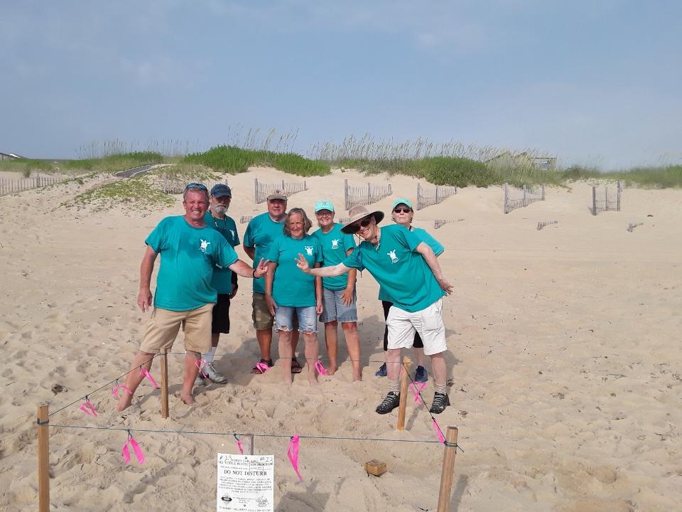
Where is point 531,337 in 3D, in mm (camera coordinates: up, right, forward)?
(-978, 2284, 6270)

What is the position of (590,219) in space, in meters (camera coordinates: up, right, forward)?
(1.08, 7.38, 15.42)

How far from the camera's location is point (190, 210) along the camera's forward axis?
12.7ft

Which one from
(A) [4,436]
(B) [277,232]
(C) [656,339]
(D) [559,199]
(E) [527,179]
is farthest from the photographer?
(E) [527,179]

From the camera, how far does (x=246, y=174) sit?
20969mm

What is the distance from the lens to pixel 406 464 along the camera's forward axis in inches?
139

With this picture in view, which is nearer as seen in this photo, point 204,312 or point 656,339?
point 204,312

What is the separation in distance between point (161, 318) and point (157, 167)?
18.2 meters

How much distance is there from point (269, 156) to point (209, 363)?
19006 mm

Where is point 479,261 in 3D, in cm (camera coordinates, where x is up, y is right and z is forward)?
(-11, 278, 1045)

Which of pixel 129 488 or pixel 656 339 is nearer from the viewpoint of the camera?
pixel 129 488

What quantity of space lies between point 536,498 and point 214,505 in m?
1.88

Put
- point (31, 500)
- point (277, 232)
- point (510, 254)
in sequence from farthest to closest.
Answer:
1. point (510, 254)
2. point (277, 232)
3. point (31, 500)

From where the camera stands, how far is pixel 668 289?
778cm

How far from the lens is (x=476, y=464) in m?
3.52

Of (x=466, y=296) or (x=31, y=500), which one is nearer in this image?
(x=31, y=500)

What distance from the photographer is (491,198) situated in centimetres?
1870

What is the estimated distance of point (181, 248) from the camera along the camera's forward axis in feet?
12.6

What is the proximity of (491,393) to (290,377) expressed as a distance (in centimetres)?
185

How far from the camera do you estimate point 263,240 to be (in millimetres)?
4809

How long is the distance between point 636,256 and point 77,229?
1352 cm

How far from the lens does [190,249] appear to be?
12.7ft

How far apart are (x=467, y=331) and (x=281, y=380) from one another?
8.92 ft
